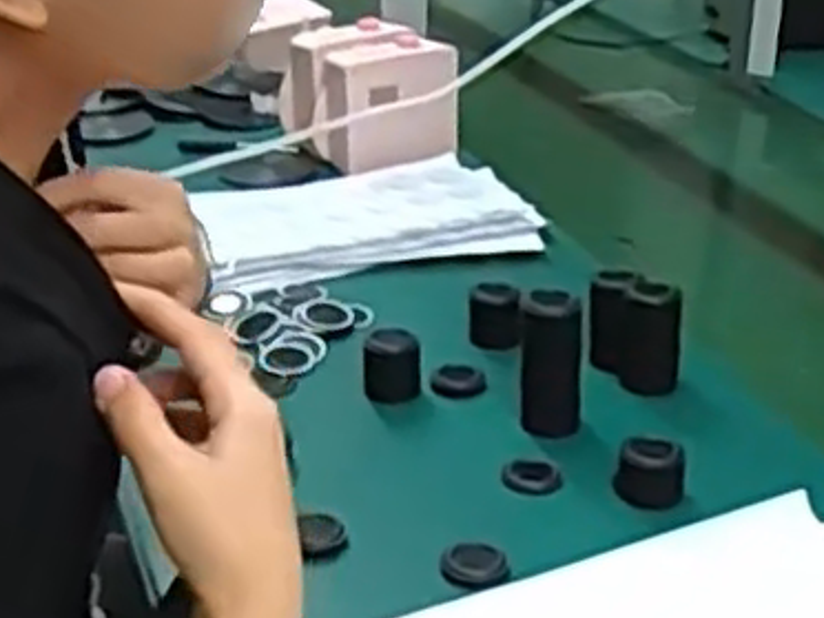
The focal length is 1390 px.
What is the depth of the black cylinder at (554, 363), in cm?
91.5
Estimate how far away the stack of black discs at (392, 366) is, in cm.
96.2
